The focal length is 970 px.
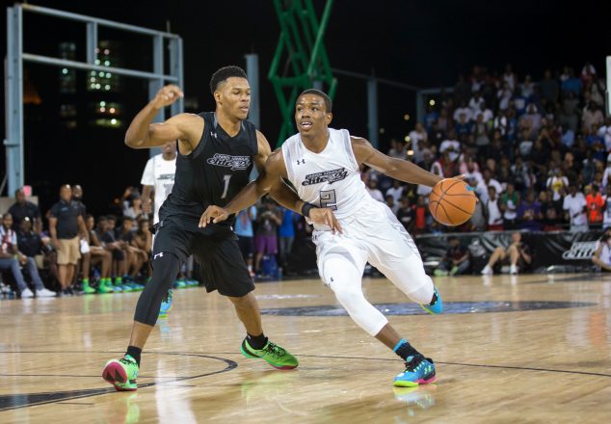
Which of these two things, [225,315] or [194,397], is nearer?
[194,397]

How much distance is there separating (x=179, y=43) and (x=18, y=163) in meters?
5.14

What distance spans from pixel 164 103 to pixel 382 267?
1841mm

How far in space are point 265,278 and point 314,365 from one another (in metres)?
14.9

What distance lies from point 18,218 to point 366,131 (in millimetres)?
14824

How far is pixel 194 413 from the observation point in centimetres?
491

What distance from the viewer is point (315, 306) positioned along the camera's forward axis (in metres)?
12.4

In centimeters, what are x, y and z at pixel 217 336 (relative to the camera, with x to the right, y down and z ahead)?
(-81, 115, 890)

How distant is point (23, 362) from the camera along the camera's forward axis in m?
7.31

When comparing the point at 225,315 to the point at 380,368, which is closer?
the point at 380,368

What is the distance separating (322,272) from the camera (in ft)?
20.4

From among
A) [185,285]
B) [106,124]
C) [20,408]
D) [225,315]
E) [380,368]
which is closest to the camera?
[20,408]

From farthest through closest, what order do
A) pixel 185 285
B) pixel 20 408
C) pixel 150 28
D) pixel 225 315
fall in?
pixel 150 28
pixel 185 285
pixel 225 315
pixel 20 408

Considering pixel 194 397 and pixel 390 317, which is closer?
pixel 194 397

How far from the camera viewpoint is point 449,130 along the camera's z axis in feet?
83.6

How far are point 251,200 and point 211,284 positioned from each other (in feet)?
2.11

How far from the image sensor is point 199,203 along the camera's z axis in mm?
6523

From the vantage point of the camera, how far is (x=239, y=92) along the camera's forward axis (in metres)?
6.46

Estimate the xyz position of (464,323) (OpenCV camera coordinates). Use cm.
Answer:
(155, 108, 940)

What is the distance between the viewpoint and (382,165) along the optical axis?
21.0 ft

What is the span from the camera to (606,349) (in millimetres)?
7035

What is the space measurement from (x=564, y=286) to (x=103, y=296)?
7.68 metres

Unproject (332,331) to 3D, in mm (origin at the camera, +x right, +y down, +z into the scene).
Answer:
(245, 1111, 8977)
